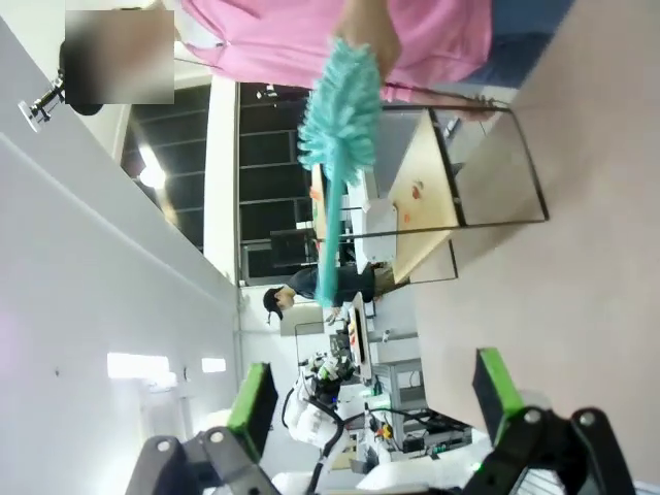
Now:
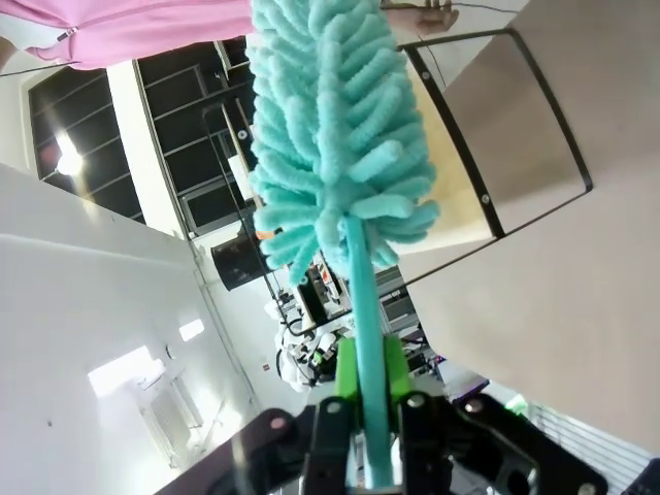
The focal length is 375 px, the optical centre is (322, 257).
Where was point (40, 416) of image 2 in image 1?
[51, 364]
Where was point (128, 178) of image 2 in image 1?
[200, 212]
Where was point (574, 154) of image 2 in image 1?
[538, 195]
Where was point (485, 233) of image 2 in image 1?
[454, 222]
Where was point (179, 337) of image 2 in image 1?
[200, 366]
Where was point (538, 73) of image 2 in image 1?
[521, 140]
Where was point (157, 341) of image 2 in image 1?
[178, 360]
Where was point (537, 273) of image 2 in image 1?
[511, 301]
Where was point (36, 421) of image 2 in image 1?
[46, 366]
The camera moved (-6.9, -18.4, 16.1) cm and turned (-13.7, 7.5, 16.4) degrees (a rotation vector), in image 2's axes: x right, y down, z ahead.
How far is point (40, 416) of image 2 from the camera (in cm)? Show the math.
Match in image 1: (51, 364)
Lens distortion: too large to triangulate
Depth by eye ≈ 144.8 cm
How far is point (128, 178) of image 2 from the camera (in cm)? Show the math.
Match in image 1: (200, 212)
Lens distortion: too large to triangulate
Depth by eye ≈ 576.9 cm
